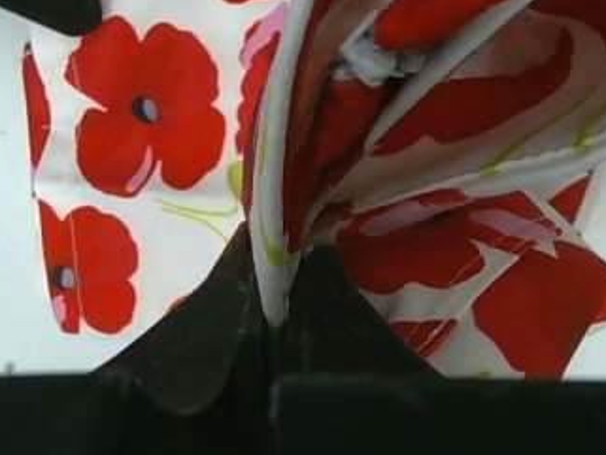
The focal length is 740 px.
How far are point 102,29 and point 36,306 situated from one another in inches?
5.40

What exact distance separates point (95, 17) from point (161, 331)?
179mm

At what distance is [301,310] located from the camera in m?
0.10

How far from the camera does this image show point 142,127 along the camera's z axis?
26.1 centimetres

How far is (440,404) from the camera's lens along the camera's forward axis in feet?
0.11

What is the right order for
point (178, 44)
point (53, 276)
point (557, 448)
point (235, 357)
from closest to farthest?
point (557, 448) → point (235, 357) → point (178, 44) → point (53, 276)

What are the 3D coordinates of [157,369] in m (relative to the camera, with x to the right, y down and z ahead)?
(-0.015, 0.015, 0.079)

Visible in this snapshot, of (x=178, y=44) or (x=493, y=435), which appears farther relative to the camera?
(x=178, y=44)

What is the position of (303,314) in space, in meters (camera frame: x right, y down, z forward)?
(0.000, 0.011, 0.096)

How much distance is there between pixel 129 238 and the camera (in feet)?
0.95

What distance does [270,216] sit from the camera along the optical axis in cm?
11.3

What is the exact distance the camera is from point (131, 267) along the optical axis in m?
0.30

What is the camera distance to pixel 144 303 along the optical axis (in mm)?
303

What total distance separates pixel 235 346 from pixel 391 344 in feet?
0.06

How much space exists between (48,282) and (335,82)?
0.23 metres

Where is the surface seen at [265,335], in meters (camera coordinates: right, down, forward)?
(-0.005, 0.014, 0.096)

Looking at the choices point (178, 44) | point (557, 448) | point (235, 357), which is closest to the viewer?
point (557, 448)

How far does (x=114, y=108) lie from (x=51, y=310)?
0.11 m

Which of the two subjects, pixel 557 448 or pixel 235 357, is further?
pixel 235 357

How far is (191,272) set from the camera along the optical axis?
290 millimetres

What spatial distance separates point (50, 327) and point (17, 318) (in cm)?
1.5

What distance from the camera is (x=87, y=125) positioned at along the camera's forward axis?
26.6 cm

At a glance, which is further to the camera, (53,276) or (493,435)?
(53,276)
